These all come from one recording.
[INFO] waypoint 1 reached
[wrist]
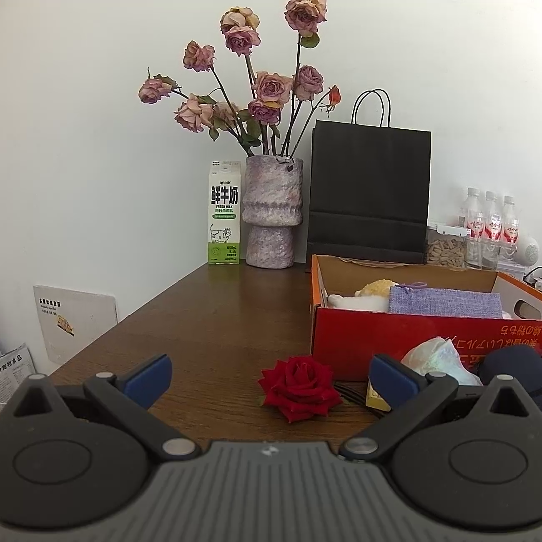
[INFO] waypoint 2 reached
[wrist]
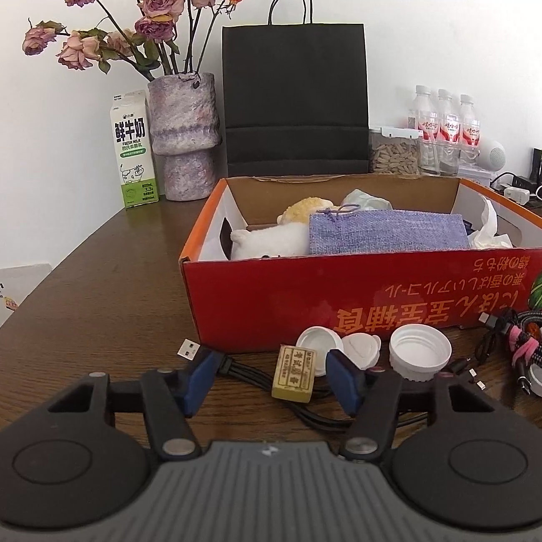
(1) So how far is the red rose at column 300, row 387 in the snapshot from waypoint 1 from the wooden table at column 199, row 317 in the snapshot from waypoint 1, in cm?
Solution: 22.6
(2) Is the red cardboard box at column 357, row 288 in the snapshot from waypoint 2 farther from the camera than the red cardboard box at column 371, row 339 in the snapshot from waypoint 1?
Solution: no
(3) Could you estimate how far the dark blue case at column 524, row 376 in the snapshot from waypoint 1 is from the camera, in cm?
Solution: 18.6
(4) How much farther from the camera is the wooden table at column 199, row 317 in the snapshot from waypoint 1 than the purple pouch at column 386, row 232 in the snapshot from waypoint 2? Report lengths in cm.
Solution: 17.2
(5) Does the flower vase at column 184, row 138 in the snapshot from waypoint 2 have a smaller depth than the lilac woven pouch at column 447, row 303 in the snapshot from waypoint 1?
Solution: no
